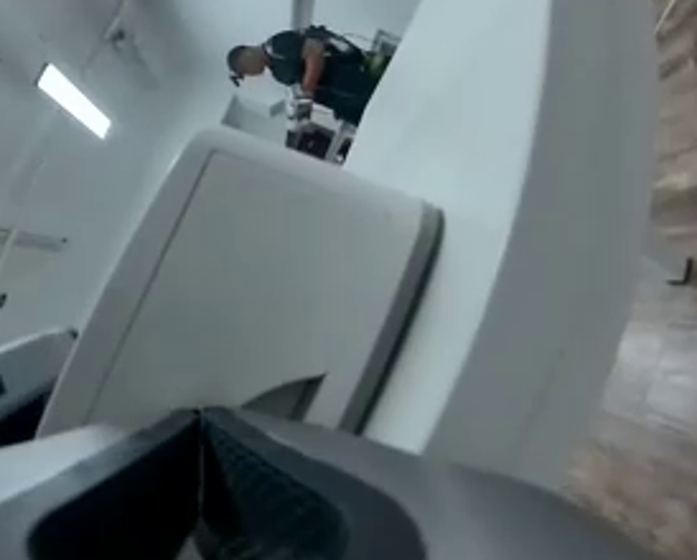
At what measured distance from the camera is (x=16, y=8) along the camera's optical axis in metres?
1.614

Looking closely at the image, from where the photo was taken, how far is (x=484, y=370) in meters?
0.087

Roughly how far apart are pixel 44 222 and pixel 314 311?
4616 mm

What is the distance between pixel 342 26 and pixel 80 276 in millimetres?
4006

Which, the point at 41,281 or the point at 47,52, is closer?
the point at 47,52

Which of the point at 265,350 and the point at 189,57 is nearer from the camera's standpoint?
the point at 265,350

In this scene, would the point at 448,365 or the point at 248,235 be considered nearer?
the point at 448,365

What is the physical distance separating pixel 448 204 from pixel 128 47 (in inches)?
166.03

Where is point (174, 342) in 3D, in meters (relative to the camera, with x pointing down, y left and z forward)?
(0.019, 0.047, 0.100)

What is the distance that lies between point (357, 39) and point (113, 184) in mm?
3206

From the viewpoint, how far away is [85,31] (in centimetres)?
242.1

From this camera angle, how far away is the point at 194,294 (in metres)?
0.101

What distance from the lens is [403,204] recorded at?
115 mm

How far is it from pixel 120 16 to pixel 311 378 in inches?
152.05

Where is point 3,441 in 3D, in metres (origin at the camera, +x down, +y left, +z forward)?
(0.086, 0.153, 0.130)

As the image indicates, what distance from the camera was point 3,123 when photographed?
2114mm

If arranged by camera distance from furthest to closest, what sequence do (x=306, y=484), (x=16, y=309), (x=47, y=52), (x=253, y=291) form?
(x=16, y=309) → (x=47, y=52) → (x=253, y=291) → (x=306, y=484)

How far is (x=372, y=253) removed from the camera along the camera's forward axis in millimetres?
111

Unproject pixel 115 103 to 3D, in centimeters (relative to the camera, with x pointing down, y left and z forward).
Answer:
(-200.9, 253.5, 347.5)

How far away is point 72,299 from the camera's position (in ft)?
12.604

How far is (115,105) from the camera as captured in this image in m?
3.493

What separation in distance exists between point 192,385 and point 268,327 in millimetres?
27

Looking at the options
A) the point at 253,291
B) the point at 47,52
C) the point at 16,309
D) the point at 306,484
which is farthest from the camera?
the point at 16,309
